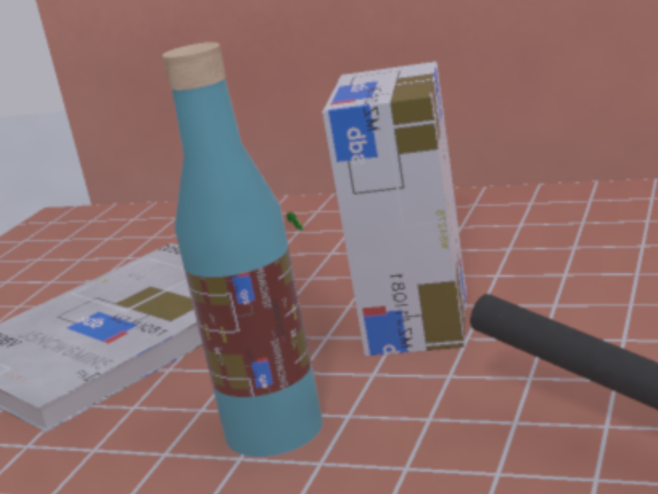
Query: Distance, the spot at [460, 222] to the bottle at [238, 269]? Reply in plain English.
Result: The segment joining the spot at [460, 222] and the bottle at [238, 269] has a length of 0.375 m.
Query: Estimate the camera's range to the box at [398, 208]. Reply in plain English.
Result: The z-distance from the camera to the box at [398, 208] is 0.651 m.
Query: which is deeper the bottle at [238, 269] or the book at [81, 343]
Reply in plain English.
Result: Comparing the book at [81, 343] and the bottle at [238, 269], the more distant object is the book.
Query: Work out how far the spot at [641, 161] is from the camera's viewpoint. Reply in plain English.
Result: The distance between the lens and the spot at [641, 161] is 1.014 m.
